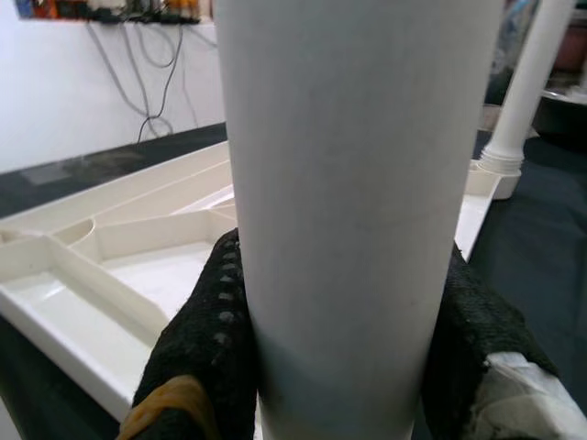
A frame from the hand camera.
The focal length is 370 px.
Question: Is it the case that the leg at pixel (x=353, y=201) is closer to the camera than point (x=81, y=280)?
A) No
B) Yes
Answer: B

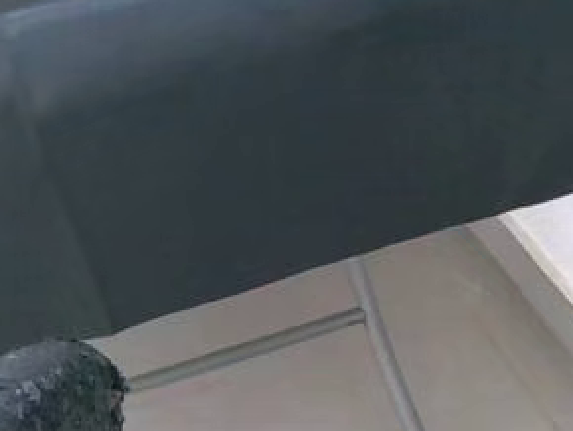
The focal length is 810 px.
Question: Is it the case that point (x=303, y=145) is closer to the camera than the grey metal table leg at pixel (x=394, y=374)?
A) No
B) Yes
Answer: B

